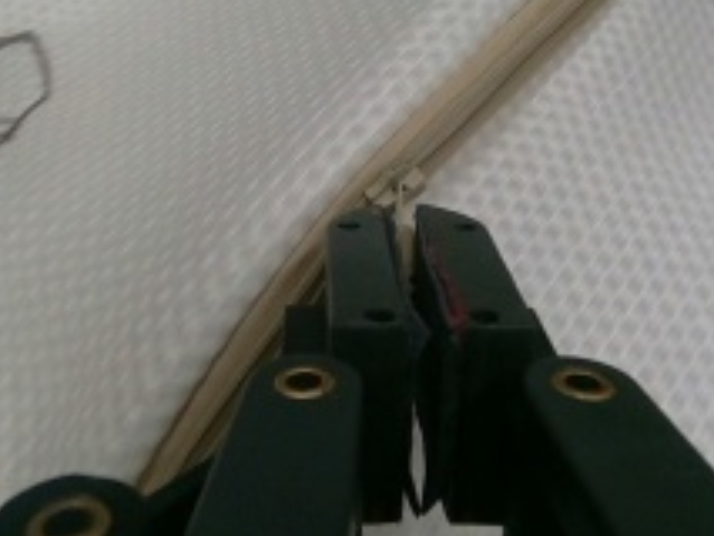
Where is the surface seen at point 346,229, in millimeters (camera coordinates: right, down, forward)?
(-1, -5, 98)

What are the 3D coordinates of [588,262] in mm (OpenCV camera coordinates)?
(38, -1, 122)

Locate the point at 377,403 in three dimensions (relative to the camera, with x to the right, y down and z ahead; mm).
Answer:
(2, 14, 78)

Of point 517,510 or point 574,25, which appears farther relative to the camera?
point 574,25

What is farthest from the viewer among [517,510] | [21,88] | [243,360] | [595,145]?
[21,88]

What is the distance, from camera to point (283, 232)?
10.3 cm

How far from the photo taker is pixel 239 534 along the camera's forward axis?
0.175 ft

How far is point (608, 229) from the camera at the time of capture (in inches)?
4.99

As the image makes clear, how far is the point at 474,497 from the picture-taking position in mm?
81

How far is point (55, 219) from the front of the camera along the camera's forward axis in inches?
5.72

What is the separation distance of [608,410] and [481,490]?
20 millimetres

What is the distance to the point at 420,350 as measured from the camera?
8.7 centimetres

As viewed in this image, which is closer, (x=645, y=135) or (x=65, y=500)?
(x=65, y=500)

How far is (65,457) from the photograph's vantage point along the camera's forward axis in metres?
0.100

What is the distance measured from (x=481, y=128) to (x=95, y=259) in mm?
74

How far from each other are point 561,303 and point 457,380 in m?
0.046

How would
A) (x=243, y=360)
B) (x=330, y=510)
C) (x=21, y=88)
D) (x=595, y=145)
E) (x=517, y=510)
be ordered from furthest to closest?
1. (x=21, y=88)
2. (x=595, y=145)
3. (x=243, y=360)
4. (x=517, y=510)
5. (x=330, y=510)

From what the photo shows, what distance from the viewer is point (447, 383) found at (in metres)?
0.079

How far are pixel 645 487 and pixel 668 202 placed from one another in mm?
90

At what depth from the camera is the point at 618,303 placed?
121 millimetres

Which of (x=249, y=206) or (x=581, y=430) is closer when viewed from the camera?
(x=581, y=430)

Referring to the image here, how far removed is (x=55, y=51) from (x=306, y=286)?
121 millimetres

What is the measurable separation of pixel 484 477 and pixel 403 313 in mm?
20
